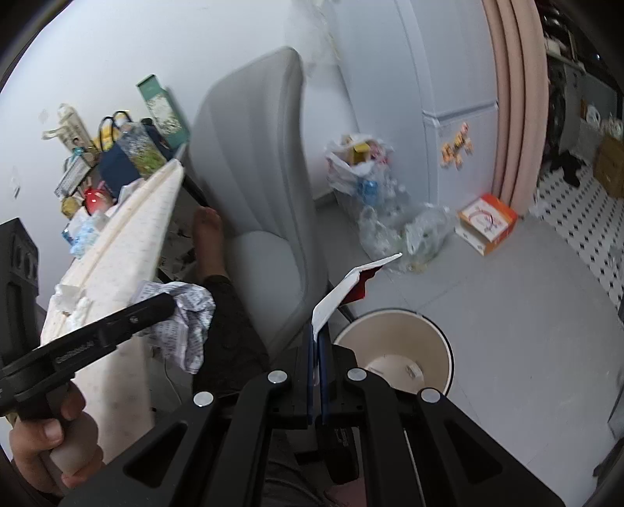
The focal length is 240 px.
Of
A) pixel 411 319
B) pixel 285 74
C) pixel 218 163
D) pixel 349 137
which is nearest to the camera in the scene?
pixel 285 74

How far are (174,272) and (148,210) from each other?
884 millimetres

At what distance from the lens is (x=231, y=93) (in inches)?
17.43

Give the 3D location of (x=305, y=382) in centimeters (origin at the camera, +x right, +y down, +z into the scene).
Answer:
(-0.2, 4.1, 7.9)

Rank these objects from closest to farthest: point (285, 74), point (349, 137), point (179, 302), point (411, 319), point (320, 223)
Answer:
point (179, 302)
point (285, 74)
point (411, 319)
point (349, 137)
point (320, 223)

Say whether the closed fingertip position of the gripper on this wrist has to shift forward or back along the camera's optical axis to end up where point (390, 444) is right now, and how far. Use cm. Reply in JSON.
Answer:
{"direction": "back", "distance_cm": 8.3}

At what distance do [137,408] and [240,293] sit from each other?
424 mm

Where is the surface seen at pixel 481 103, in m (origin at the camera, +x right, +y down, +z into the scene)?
(0.628, -0.606, 0.558)

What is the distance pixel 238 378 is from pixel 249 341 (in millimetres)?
93

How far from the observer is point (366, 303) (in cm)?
93.3

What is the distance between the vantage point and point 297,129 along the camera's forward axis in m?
0.307

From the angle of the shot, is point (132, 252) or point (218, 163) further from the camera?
point (218, 163)

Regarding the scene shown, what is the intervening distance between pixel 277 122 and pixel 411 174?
762mm

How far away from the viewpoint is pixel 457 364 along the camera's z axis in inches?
26.32

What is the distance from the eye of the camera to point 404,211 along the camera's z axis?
956mm

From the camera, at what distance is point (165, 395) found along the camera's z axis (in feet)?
3.169

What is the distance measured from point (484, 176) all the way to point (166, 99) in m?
1.383

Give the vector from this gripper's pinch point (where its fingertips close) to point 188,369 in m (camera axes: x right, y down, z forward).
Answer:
(-0.102, 0.047, 0.036)

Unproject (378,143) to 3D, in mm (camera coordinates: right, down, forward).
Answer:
(295, -548, 931)

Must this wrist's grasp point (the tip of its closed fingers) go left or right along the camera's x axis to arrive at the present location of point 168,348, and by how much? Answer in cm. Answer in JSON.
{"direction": "left", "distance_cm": 11.3}

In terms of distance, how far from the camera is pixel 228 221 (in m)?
0.699

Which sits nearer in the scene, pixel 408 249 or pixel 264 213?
pixel 264 213

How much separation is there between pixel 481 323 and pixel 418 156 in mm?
665

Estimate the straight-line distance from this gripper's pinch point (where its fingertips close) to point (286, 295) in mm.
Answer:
406

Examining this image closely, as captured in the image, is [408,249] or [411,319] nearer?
[411,319]

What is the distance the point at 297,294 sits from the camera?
52.3 cm

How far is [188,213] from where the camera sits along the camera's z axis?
1.058m
